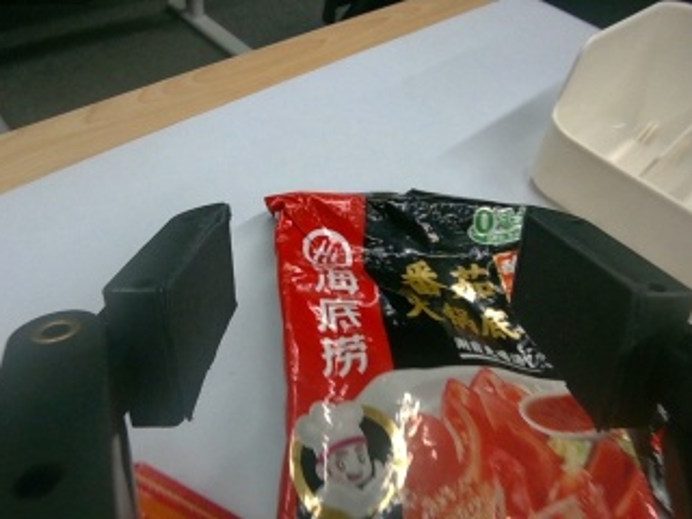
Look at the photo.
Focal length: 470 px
Query: How far is the red-and-black sauce packet at (x=405, y=357) from where the picture was taken? In inches, please. A rough figure will do.
Result: About 7 inches from the camera.
Query: From where this photo was taken, how far away is point (x=457, y=388)? In inches, please. A rough figure will do.
Result: I'd estimate 7 inches.
Query: From the camera's point of view, which is nearer: point (x=515, y=46) or point (x=654, y=22)?
Result: That's point (x=654, y=22).
Query: How far does the camera sit from point (x=130, y=204)? In inches, please. A rough figure will do.
Result: Somewhere near 10 inches.
Query: What depth does the camera see point (x=511, y=247) at? In inches, please. A rough figure will do.
Result: It's about 10 inches away.
Query: Could you estimate how far point (x=143, y=297) is from the camera? In inches, please. A rough figure will do.
Result: The depth is 3 inches.
